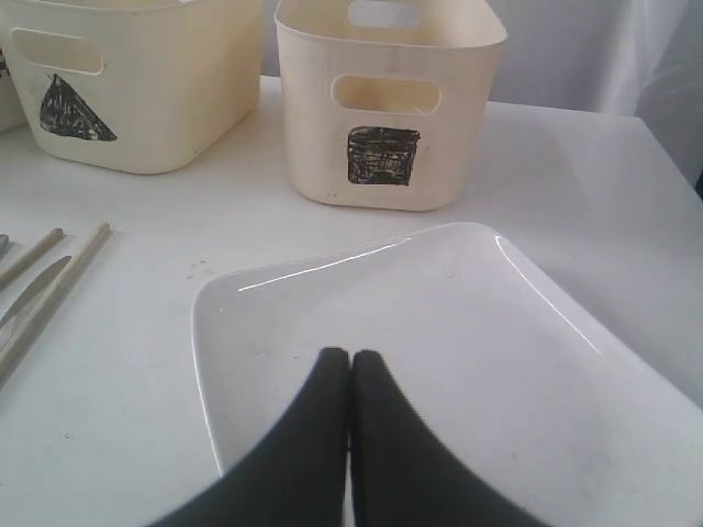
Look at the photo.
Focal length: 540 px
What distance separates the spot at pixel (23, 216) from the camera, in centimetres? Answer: 44.2 cm
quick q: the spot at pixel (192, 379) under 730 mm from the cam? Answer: Yep
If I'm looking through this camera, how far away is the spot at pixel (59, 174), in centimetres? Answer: 50.3 cm
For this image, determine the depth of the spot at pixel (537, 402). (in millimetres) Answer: 311 mm
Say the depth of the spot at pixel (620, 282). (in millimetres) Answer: 407 mm
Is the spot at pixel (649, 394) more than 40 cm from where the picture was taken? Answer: Nope
